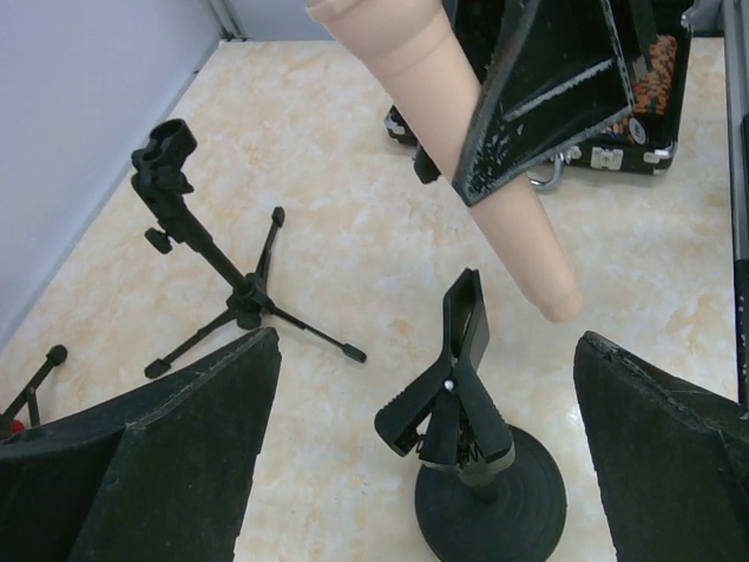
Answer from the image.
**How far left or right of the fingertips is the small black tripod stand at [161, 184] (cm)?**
Just about 17.8cm left.

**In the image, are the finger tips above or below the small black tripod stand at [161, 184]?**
The finger tips appear below the small black tripod stand at [161, 184] in the image.

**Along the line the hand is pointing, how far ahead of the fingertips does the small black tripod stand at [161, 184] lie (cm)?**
19.1cm or so.

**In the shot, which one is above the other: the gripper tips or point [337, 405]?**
The gripper tips appear above point [337, 405] in the shot.

